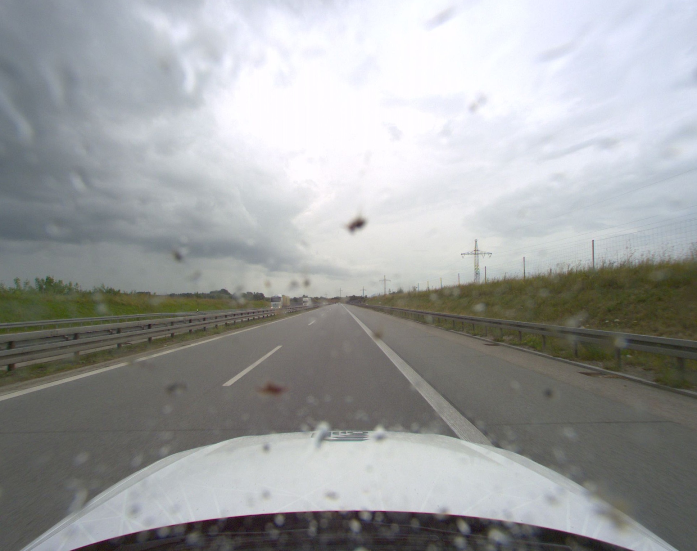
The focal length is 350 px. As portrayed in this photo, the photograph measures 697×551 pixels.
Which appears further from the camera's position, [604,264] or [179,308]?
[179,308]

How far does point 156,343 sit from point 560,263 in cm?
1914

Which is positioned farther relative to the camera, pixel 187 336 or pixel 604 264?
pixel 187 336

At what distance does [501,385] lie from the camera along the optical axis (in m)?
6.13

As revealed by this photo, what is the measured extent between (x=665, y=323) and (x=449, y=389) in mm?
6577

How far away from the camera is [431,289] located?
37.3 meters

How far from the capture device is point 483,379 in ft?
21.9

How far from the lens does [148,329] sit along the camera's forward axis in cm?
1340

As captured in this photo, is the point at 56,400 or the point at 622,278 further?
the point at 622,278

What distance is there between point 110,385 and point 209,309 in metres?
62.7

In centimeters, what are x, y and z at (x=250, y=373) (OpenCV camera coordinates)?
(-215, 213, 743)

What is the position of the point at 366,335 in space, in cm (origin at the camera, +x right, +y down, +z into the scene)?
(77, 276, 1616)

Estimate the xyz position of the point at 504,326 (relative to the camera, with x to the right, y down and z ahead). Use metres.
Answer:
(5.48, 1.81, 12.46)

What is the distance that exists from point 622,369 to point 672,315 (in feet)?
9.33

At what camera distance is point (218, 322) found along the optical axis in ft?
68.8

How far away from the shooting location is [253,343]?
13.7m

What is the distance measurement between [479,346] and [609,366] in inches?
166

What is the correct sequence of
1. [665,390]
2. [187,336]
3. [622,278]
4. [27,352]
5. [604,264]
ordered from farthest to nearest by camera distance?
[187,336] → [604,264] → [622,278] → [27,352] → [665,390]

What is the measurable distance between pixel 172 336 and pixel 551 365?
1469cm

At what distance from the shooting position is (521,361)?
8.74 m

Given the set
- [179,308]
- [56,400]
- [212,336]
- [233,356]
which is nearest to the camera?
[56,400]

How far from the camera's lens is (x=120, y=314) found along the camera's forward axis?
3687cm

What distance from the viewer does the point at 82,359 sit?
967 cm
